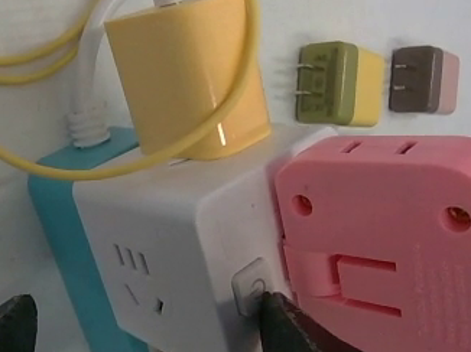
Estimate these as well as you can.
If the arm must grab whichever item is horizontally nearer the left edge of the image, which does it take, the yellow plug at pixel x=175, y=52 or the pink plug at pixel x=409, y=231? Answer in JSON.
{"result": "the yellow plug"}

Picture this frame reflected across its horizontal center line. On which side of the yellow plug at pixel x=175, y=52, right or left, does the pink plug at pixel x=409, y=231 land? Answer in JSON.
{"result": "right"}

